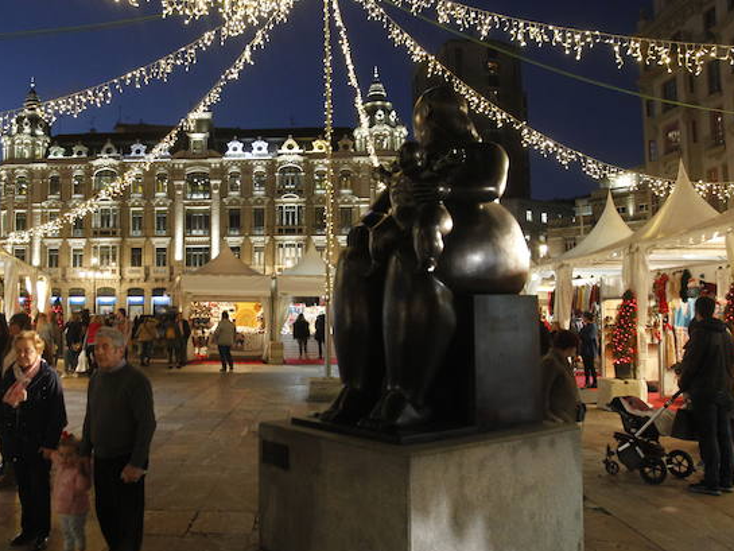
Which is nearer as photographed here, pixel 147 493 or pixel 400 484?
pixel 400 484

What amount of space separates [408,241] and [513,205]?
5243cm

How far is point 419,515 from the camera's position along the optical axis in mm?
3021

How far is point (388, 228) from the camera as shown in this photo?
3495 mm

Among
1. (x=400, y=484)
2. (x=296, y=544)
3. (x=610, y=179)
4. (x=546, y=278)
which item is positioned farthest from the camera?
(x=610, y=179)

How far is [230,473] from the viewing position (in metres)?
5.88

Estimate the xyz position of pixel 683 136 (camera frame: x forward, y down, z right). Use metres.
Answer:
(30.81, -5.80, 12.95)

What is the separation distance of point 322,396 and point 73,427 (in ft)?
12.7

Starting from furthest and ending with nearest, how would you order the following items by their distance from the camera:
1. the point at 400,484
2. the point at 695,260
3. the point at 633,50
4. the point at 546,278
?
the point at 546,278 → the point at 695,260 → the point at 633,50 → the point at 400,484

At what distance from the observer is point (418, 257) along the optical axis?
10.8 feet

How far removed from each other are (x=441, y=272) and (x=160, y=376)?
42.0ft

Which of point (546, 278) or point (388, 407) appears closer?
point (388, 407)

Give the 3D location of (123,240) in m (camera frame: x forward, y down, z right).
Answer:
(45.75, -2.34, -16.46)

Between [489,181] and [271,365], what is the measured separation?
15768 mm

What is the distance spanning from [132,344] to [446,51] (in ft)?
128

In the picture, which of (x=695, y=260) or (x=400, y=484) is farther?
(x=695, y=260)

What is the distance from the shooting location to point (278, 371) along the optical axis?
17.0 m

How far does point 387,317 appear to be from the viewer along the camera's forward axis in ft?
11.1

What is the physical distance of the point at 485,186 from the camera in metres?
3.58

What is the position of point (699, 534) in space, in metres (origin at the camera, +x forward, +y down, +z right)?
(4.68, 1.57, 2.01)

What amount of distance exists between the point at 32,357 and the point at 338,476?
6.63 ft

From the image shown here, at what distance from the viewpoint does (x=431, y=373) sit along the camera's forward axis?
135 inches

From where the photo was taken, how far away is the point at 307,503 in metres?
3.48
